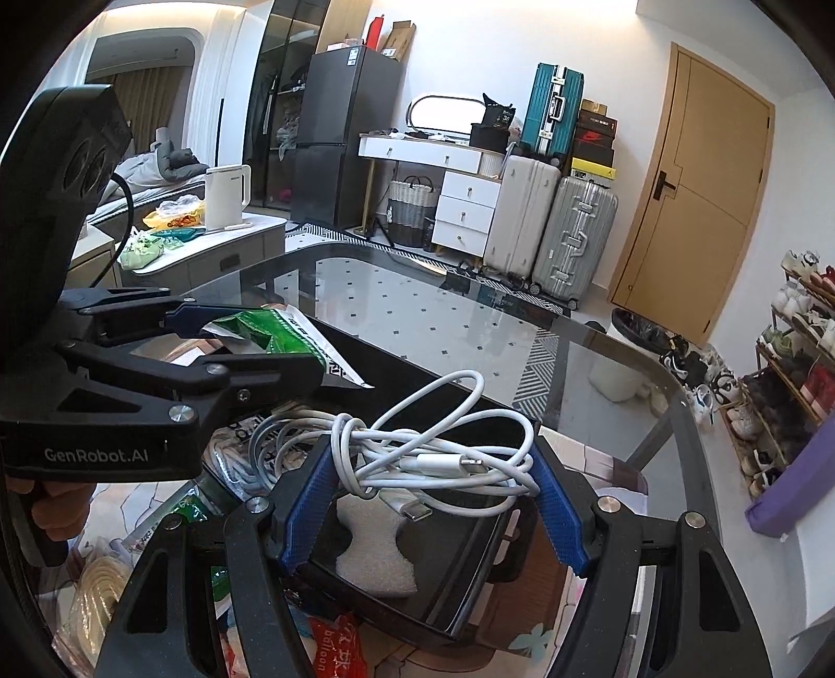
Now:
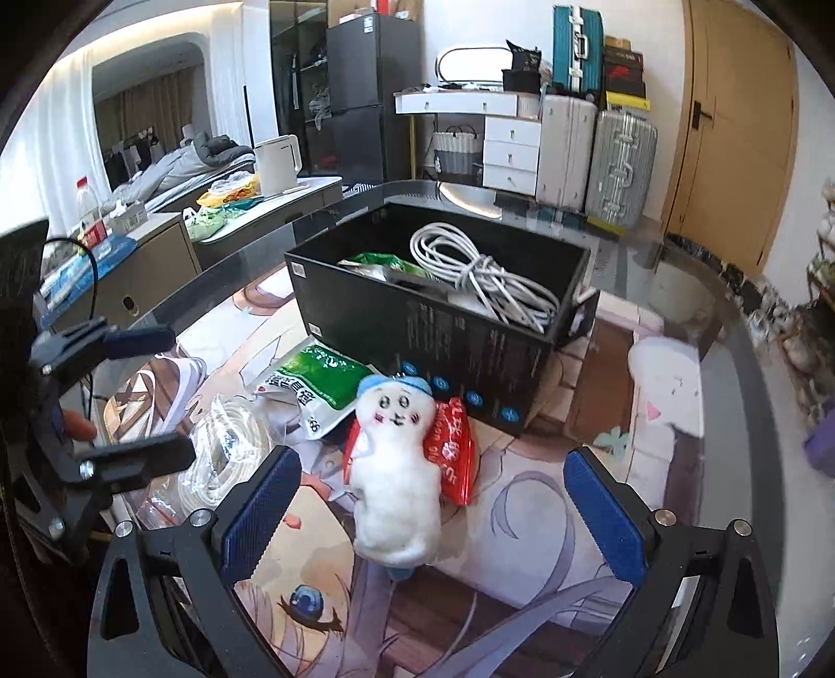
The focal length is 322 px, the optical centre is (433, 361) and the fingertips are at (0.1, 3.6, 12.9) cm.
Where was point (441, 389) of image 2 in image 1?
[327, 605]
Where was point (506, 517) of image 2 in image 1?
out of view
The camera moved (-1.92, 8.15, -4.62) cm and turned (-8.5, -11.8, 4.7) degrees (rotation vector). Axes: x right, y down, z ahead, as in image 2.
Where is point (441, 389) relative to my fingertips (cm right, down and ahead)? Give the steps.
In image 1: (327, 605)
Lens distortion: too large to triangulate
Depth by eye ≈ 18.6 cm
Right of the camera = (x − centre x) × depth ÷ focal length = (441 − 433) × 18.6 ÷ 322 = 0.5 cm
Down from the camera = (y − centre y) × depth ÷ focal length = (389 − 361) × 18.6 ÷ 322 = 1.6 cm
Offset = (right, down, depth) − fingertips = (0.5, 1.6, 18.6) − (0.1, 3.6, 12.9) = (0.4, -2.0, 5.7) cm
Is that point where the fingertips would close? no
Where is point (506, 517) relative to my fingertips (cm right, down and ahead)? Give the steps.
In image 1: out of view, so can't triangulate
Depth by eye ≈ 14.4 cm
Right of the camera ≈ 3.7 cm
Down from the camera ≈ 7.7 cm
Offset = (right, down, depth) − fingertips = (3.7, 7.7, 14.4) − (0.1, 3.6, 12.9) = (3.6, 4.1, 1.5) cm
Is that point where the fingertips would close? no
